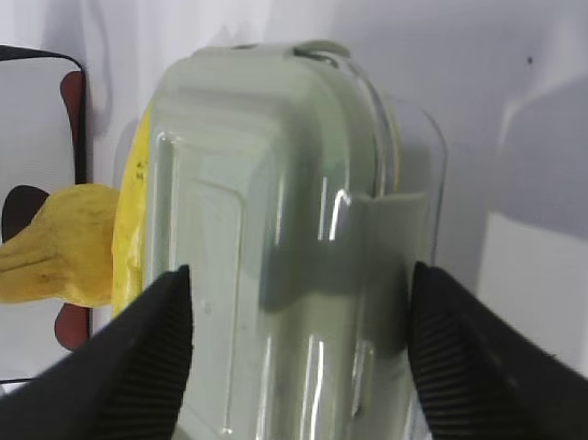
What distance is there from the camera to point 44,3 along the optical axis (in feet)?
1.521

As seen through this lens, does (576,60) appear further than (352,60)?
No

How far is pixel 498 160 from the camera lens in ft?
0.481

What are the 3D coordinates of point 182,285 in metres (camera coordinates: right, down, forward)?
(-0.023, 0.014, 0.111)

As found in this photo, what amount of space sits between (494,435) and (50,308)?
1.206 feet

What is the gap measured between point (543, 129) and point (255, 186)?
0.076 m

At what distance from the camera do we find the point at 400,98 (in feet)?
0.559

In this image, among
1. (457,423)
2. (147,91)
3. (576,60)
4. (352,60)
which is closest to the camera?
(457,423)

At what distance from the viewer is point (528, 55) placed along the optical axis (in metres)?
0.137

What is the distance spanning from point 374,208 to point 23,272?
224 mm

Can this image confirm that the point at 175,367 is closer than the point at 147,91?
Yes

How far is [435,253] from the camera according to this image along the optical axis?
6.53 inches

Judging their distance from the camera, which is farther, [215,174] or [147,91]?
[147,91]

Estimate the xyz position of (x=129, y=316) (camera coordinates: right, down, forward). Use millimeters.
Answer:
(-29, 17, 95)

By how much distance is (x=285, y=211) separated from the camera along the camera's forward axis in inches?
4.66

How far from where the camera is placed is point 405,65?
16.7 centimetres

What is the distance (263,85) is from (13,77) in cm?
30.2

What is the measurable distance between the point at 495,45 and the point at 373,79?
0.149 feet

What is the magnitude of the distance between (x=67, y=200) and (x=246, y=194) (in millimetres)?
196

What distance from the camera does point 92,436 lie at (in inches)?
2.69

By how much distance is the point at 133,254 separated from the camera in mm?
255

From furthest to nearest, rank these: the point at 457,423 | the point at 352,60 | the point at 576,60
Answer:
the point at 352,60 > the point at 576,60 > the point at 457,423

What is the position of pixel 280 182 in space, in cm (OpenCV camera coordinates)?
(-0.3, -0.8, 11.8)
